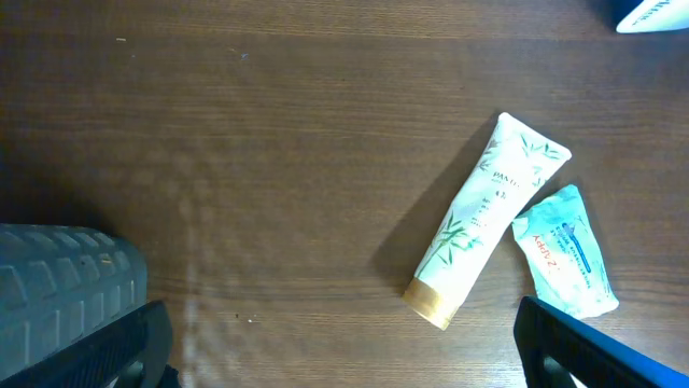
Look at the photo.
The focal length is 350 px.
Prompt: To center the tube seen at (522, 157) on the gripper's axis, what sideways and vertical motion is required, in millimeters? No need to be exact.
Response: Right: 169 millimeters, down: 42 millimeters.

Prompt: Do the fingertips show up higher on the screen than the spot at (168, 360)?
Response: Yes.

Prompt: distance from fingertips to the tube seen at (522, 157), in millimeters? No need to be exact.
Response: 299 millimeters.

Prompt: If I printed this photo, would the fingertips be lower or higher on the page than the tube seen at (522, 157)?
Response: Lower.

